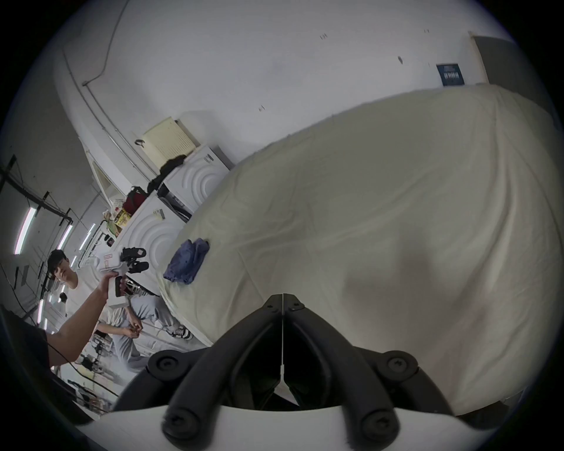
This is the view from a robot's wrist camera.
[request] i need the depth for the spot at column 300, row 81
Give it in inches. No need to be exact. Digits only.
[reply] 31
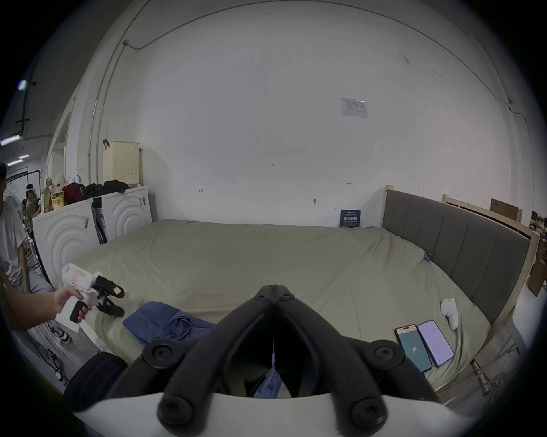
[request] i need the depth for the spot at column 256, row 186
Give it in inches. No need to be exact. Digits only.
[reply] 51
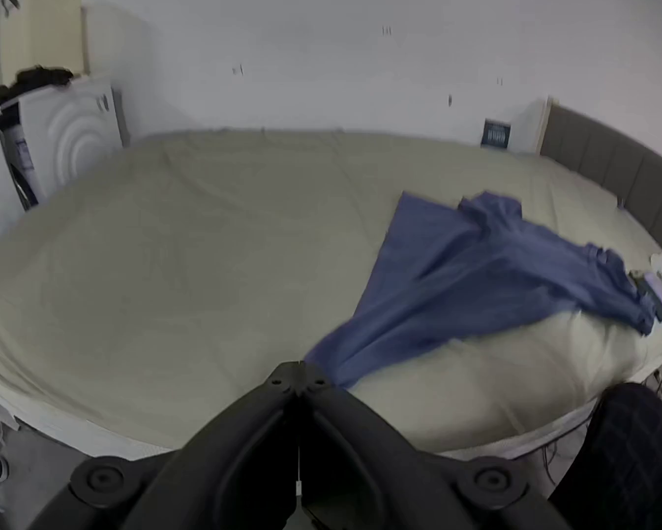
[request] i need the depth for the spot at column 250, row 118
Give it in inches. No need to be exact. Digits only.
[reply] 45
